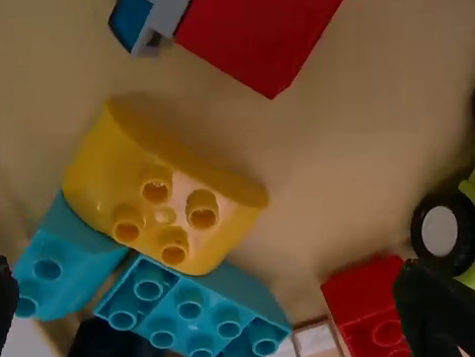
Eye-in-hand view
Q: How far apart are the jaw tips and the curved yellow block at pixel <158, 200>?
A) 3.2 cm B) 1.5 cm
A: A
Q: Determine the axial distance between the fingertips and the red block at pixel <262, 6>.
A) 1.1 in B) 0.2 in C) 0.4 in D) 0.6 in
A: A
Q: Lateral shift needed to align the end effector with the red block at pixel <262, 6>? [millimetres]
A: right 14 mm
